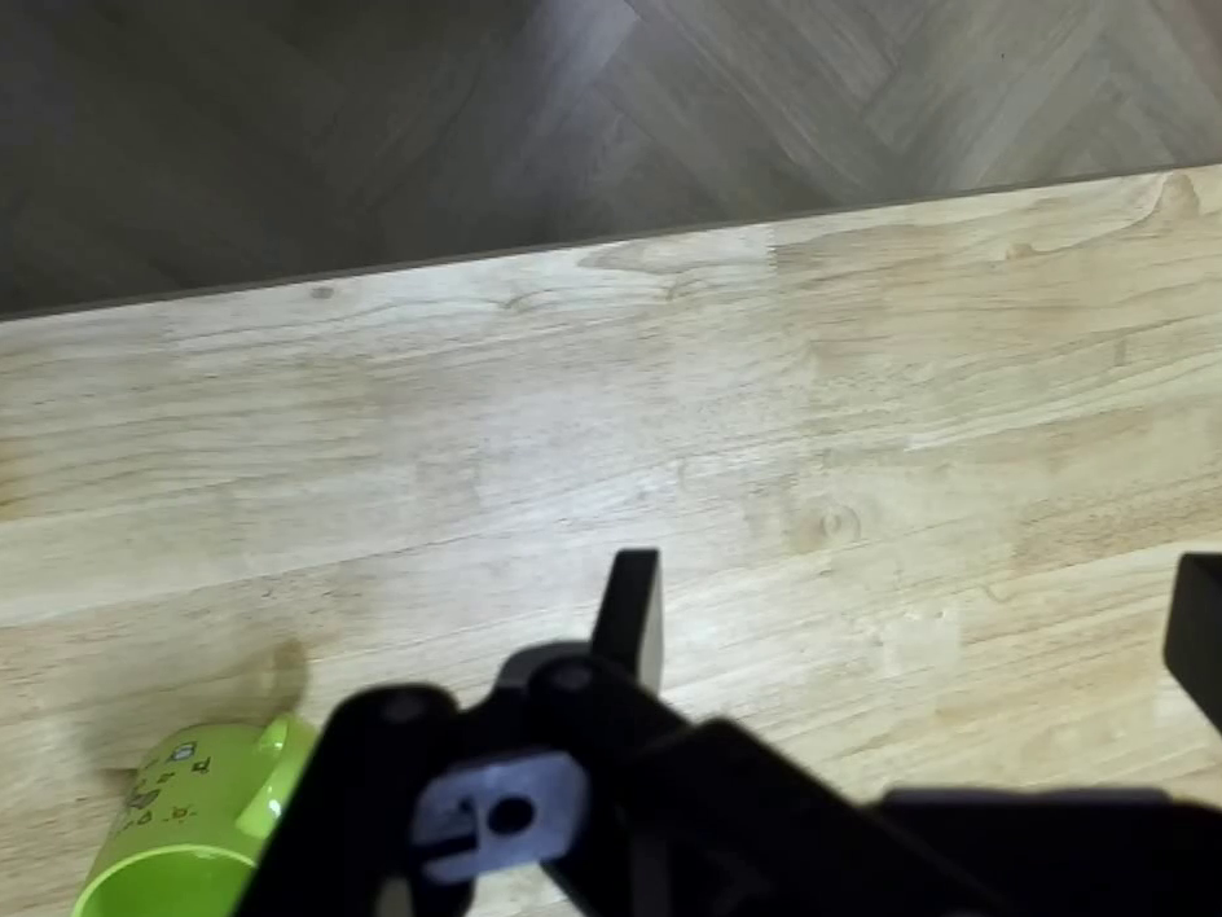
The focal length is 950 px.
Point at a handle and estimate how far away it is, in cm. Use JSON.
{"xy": [286, 742], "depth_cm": 45.2}
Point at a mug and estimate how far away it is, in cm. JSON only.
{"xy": [216, 779], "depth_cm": 44.8}
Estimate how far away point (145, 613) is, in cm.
46.2
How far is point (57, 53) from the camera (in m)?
0.94
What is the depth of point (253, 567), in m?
0.47
